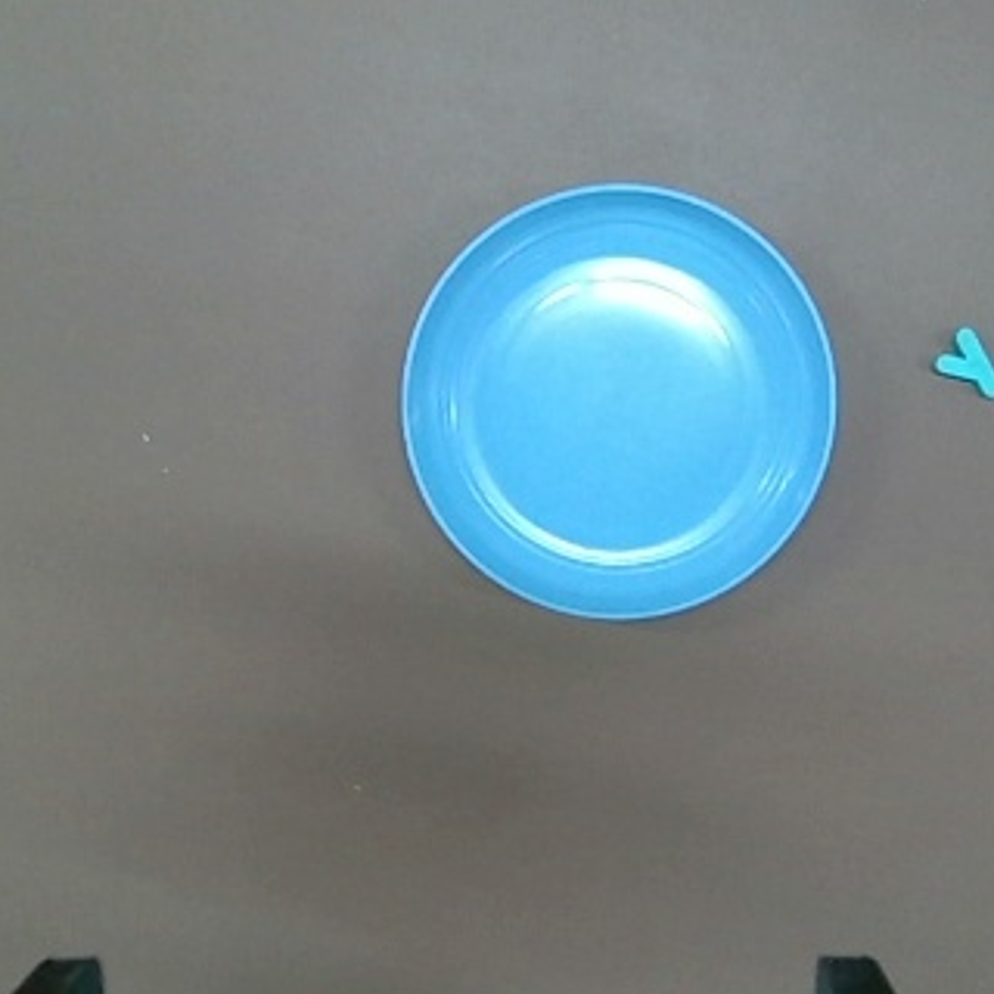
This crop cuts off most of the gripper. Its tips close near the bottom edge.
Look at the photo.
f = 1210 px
The blue plate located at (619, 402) lies ahead of the gripper tips, along the gripper axis, by 41 cm.
Centering the claw on the blue plate means moving it 5 cm right and 9 cm up.
